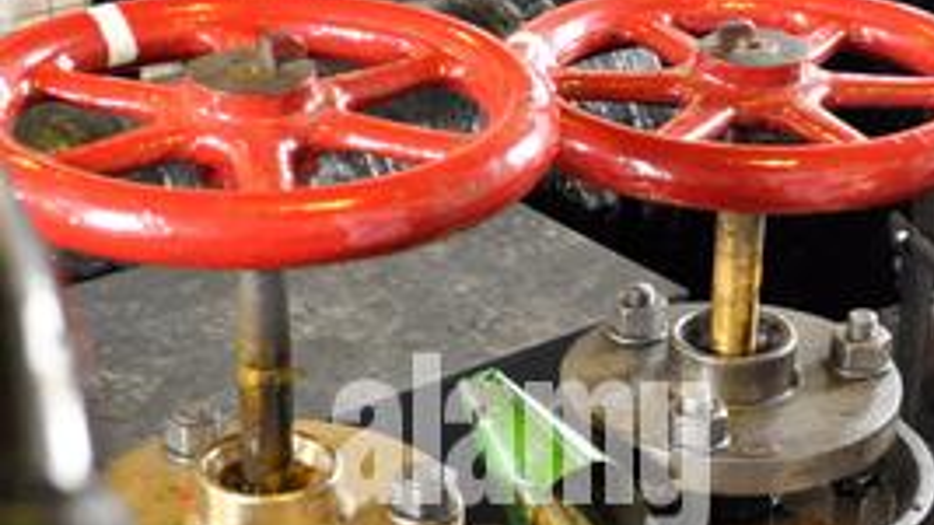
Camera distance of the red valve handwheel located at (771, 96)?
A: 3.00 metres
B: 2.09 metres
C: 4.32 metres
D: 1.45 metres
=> B
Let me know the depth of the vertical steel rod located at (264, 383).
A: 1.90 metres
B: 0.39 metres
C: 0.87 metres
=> A
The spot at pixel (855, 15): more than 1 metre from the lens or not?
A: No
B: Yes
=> B
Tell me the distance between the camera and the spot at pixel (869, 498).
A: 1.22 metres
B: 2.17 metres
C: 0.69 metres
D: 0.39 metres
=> B
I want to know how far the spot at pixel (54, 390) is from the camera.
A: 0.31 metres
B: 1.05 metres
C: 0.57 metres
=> B
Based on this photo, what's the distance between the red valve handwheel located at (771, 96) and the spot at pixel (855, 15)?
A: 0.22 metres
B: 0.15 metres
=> B
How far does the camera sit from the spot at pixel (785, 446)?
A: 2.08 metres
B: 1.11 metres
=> A
